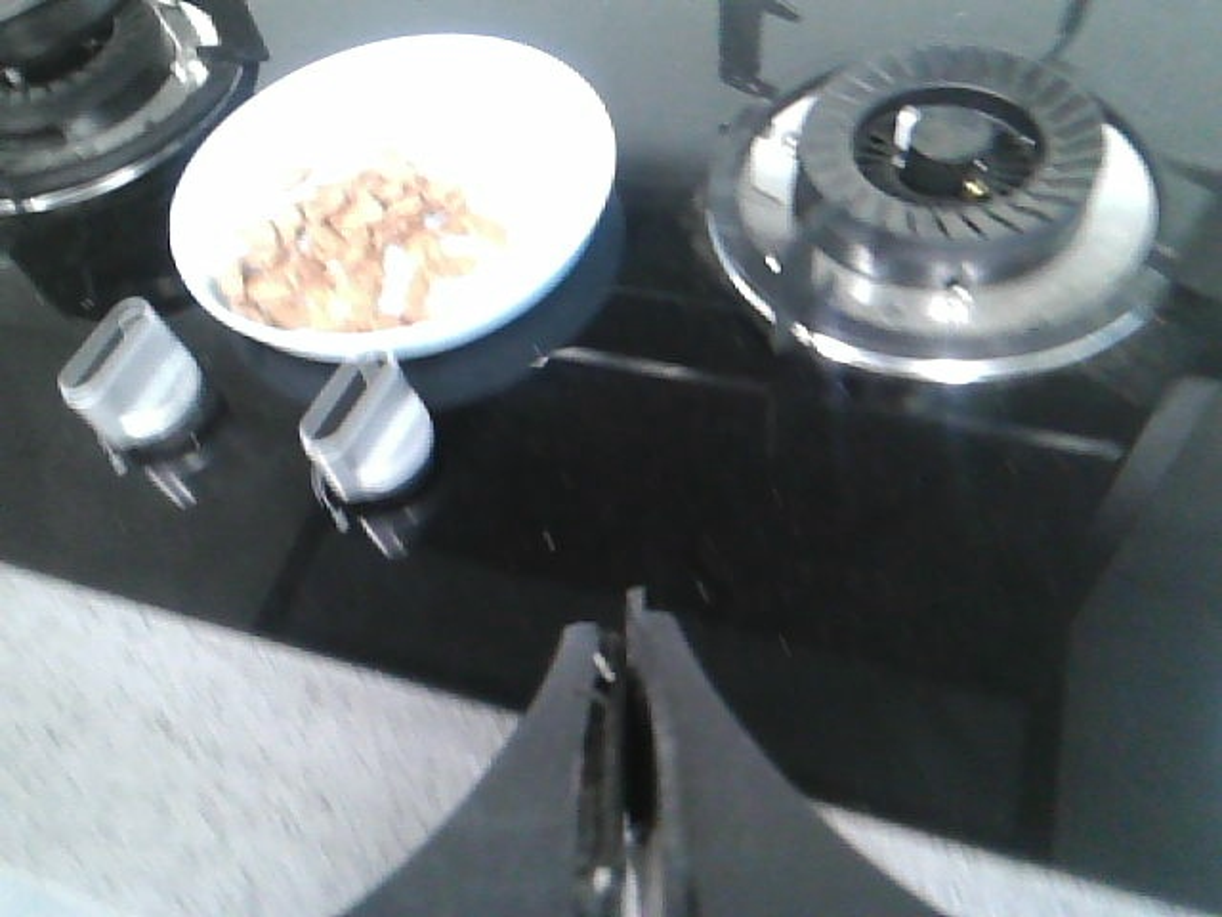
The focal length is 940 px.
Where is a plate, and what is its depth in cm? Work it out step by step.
Pixel: (485, 113)
Edge pixels: (170, 208), (609, 186)
Span in pixels = √((609 - 170)² + (208 - 186)²) = 440 px
True span ≈ 18.4 cm
Distance from the camera = focal length × true span / span in pixels = 940 × 18.4 / 440 = 39.3 cm
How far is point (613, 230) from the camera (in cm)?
39.2
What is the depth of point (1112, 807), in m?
0.25
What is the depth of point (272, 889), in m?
0.27
